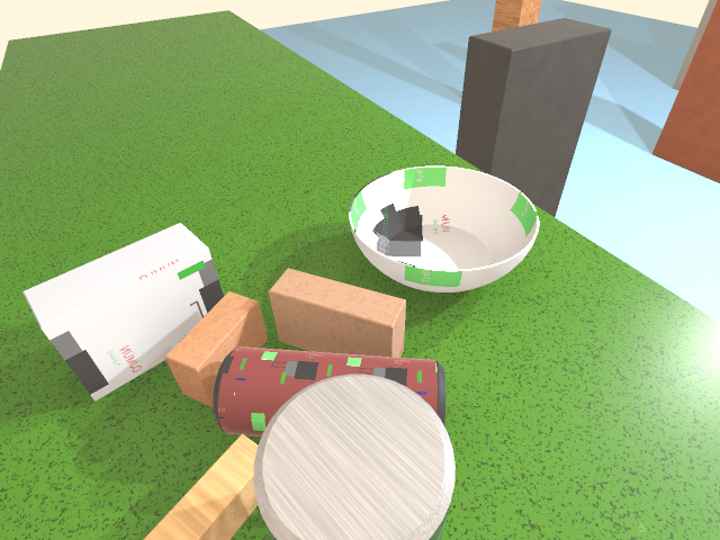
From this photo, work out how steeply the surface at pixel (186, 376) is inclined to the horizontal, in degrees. 90 degrees.
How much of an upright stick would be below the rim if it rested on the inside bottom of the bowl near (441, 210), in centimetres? 4.8 centimetres.
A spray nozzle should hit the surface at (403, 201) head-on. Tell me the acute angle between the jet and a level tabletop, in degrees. 36 degrees.
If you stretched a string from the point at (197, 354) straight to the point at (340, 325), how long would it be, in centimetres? 9.3 centimetres.
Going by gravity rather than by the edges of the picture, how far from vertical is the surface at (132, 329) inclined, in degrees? 0 degrees.
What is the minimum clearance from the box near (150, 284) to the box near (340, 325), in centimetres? 4.8 centimetres.
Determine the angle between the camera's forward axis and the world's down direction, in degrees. 49 degrees.
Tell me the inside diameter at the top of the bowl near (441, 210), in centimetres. 15.4 centimetres.
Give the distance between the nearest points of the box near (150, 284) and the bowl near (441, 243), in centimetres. 11.1 centimetres.
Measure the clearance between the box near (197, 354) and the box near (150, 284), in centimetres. 1.3 centimetres.
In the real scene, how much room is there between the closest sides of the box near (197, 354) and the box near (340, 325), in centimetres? 1.0 centimetres.
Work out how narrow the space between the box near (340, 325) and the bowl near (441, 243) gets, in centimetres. 3.4 centimetres.
